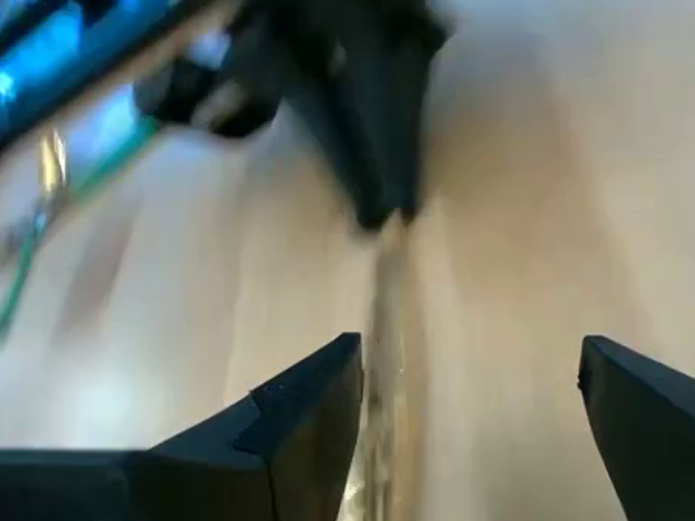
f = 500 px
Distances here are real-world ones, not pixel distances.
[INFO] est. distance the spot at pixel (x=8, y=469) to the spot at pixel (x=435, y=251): 138 mm
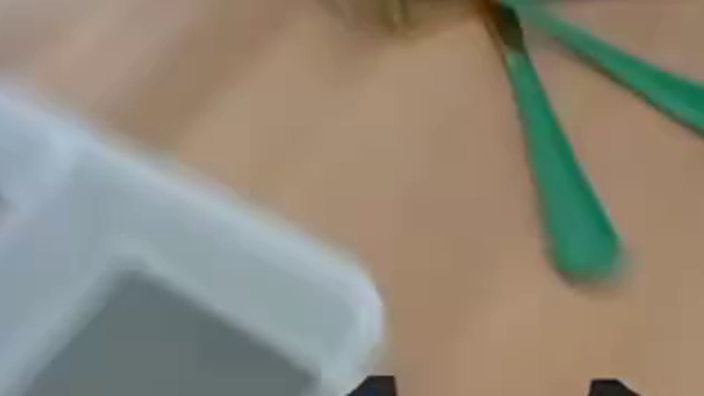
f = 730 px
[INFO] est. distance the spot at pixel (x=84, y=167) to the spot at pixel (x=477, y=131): 136 mm
